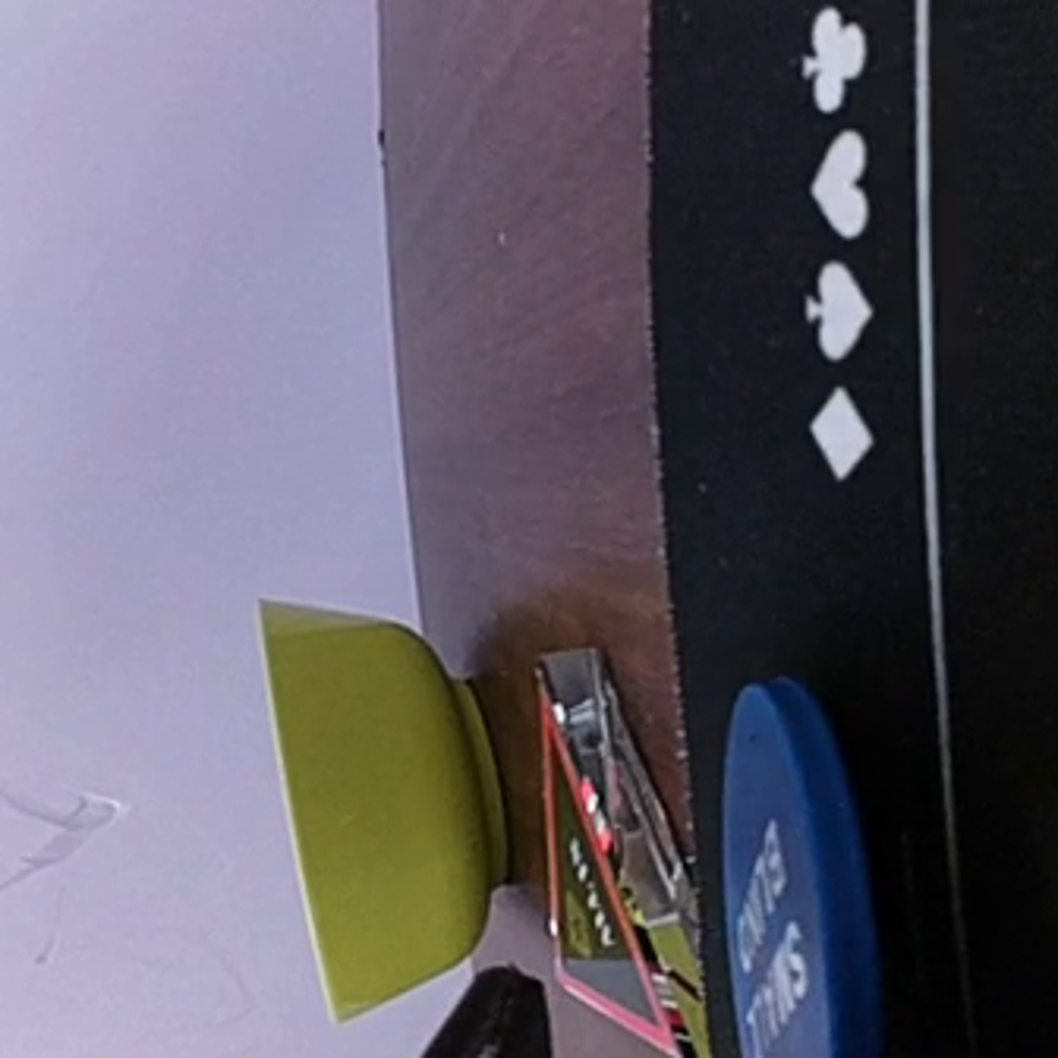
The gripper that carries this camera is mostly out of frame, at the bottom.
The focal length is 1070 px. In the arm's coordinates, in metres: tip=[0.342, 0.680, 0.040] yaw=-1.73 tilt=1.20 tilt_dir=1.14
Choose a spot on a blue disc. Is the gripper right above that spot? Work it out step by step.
Blue disc: pixel (801, 908)
Where the gripper would land: (848, 969)
Offset right in the picture ~ 0.017 m (measured parallel to the ground, though from here the point appears left of the landing spot)
Offset up in the picture ~ 0.022 m
Picture right, in the arm's axes = (cos(yaw), sin(yaw)) = (cos(-1.73), sin(-1.73)) = (-0.159, -0.987)
Picture up, in the arm's axes = (-sin(yaw), cos(yaw)) = (0.987, -0.159)
Move = offset right * picture right + offset up * picture up = 0.017 * (-0.159, -0.987) + 0.022 * (0.987, -0.159) = (0.019, -0.020) m
New position = tip + move = (0.342, 0.680) + (0.019, -0.020) = (0.361, 0.660) m
Distance to move = sqrt(0.019**2 + (-0.020)**2) = 0.028 m
Lined up (within 0.02 m)? 0.028 >= 0.02, so no
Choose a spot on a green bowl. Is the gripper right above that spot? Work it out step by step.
Green bowl: pixel (395, 804)
Where the gripper would land: (848, 969)
Offset right in the picture ~ -0.142 m
Offset up in the picture ~ -0.045 m (measured parallel to the ground, though from here the point appears above the landing spot)
Picture right, in the arm's axes = (cos(yaw), sin(yaw)) = (cos(-1.73), sin(-1.73)) = (-0.159, -0.987)
Picture up, in the arm's axes = (-sin(yaw), cos(yaw)) = (0.987, -0.159)
Move = offset right * picture right + offset up * picture up = -0.142 * (-0.159, -0.987) + (-0.045) * (0.987, -0.159) = (-0.022, 0.147) m
New position = tip + move = (0.342, 0.680) + (-0.022, 0.147) = (0.320, 0.827) m
Distance to move = sqrt((-0.022)**2 + 0.147**2) = 0.149 m
Lined up (within 0.02 m)? 0.149 >= 0.02, so no
